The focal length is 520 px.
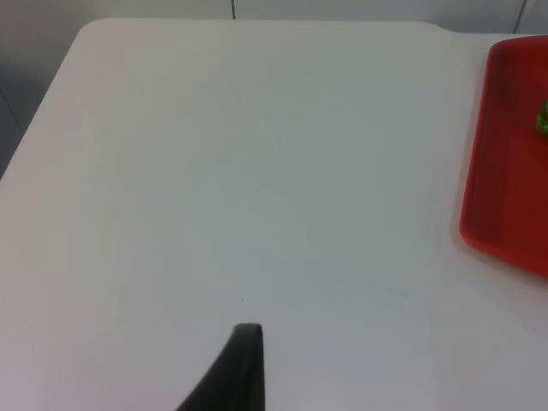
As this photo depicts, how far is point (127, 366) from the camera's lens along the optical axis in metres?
0.409

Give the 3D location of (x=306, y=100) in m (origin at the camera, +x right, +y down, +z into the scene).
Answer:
(0.035, -0.135, 0.621)

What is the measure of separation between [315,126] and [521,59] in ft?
0.942

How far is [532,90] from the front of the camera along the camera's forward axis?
63.0 cm

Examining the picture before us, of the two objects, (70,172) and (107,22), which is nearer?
(70,172)

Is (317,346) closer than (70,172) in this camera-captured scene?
Yes

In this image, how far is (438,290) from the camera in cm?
45.1

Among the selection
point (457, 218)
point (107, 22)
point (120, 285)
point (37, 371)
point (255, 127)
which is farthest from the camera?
point (107, 22)

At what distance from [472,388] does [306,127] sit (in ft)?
1.051

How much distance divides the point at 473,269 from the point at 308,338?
0.161 meters

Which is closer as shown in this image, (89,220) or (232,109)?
(89,220)

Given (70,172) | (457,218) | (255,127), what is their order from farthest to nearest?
(255,127)
(70,172)
(457,218)

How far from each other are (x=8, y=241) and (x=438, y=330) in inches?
15.37

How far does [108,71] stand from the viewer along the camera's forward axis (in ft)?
2.176

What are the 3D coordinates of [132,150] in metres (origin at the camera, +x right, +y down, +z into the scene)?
(-0.156, -0.070, 0.568)

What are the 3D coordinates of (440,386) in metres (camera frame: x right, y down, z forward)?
(0.122, 0.129, 0.397)

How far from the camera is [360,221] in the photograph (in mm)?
501

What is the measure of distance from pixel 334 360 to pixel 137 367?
153 millimetres

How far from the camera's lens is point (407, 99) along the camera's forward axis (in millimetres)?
620

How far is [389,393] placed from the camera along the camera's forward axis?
39.3 cm

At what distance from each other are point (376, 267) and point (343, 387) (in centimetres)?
11.5

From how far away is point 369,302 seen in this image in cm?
44.3

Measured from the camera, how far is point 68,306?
445 mm
